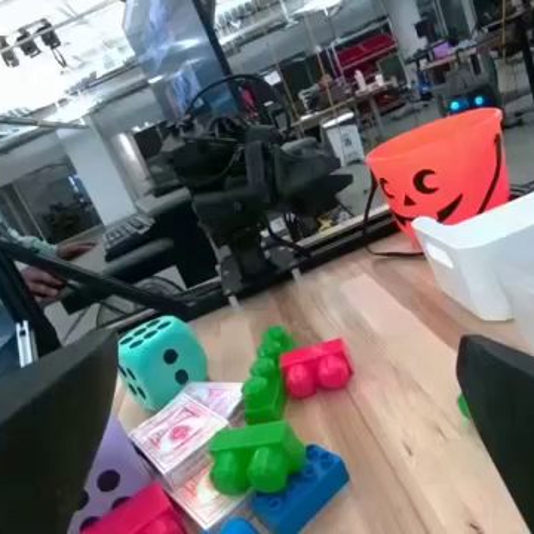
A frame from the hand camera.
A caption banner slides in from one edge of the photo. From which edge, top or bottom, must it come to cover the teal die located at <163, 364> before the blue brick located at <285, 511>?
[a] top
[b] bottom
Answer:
a
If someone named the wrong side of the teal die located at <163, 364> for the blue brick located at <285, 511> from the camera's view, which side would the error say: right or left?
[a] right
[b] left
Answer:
b
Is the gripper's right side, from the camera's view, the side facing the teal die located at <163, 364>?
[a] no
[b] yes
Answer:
a
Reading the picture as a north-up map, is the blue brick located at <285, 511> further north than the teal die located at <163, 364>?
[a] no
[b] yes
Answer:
a
